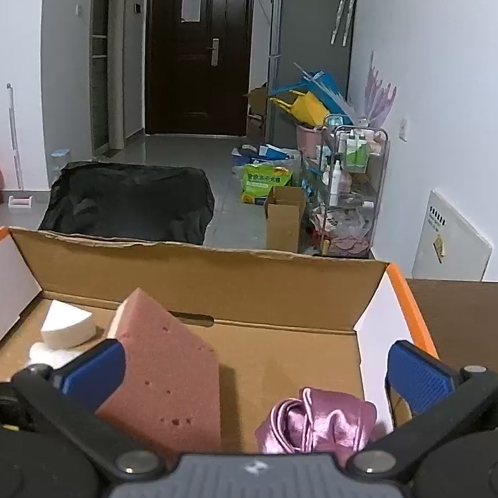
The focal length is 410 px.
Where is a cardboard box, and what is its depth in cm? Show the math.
Location: (285, 202)
Opposite edges: (266, 216), (301, 220)
Apparent span = √((301 − 266)² + (220 − 216)²) = 35 px
Actual span ≈ 16.9 cm
Distance from the camera = focal length × actual span ÷ apparent span = 410 × 16.9 ÷ 35 = 198.0 cm
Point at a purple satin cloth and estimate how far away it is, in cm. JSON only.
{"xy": [318, 421], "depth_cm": 18.3}
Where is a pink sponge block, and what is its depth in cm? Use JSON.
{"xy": [168, 398], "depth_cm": 18.8}
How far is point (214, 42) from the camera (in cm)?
400.3
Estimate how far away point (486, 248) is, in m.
0.886
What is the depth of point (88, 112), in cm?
298.4
